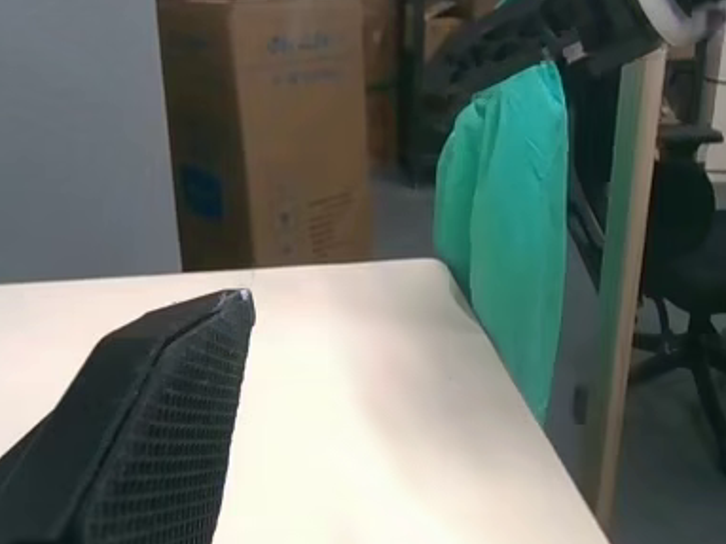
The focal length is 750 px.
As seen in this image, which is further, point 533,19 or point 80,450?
point 533,19

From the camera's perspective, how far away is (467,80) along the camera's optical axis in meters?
0.339

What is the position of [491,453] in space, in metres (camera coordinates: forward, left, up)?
(0.340, -0.059, -0.084)

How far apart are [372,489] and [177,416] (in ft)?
0.837

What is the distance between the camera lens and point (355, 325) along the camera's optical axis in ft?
1.550

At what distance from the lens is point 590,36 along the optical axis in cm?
30.0

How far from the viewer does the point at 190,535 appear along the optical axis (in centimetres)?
8.2

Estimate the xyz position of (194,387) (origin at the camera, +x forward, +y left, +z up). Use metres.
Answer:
(0.084, 0.018, -0.013)

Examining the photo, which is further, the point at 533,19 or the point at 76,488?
the point at 533,19

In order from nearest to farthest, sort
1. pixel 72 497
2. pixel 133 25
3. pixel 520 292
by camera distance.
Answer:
pixel 72 497
pixel 520 292
pixel 133 25

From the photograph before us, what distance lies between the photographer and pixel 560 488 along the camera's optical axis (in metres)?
0.313

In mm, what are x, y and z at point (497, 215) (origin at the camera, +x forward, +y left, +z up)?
(445, -81, 35)

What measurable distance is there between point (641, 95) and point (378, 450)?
465mm

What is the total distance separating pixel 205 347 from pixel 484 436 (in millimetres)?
283

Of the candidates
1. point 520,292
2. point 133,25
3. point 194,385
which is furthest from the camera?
point 133,25

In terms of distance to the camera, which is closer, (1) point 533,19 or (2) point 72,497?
(2) point 72,497

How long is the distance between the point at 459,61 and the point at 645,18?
3.34 inches

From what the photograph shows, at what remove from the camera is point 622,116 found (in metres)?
0.694

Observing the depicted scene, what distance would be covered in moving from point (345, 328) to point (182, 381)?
0.388m

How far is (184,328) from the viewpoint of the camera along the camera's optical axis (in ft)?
0.276

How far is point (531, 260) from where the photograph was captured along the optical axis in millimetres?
438

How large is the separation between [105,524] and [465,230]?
470mm

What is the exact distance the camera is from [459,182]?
0.507 meters
